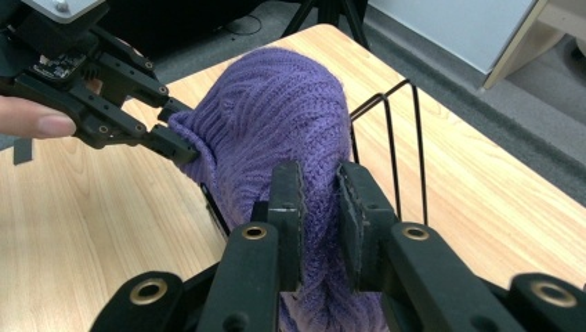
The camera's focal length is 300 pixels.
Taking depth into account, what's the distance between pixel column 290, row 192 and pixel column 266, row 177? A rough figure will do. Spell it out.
Five centimetres.
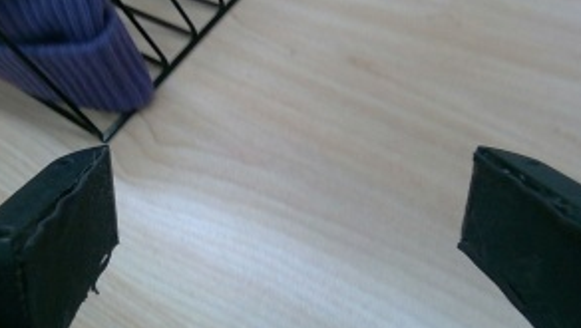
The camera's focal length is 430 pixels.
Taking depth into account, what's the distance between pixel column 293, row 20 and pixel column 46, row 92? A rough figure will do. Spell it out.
Sixteen centimetres.
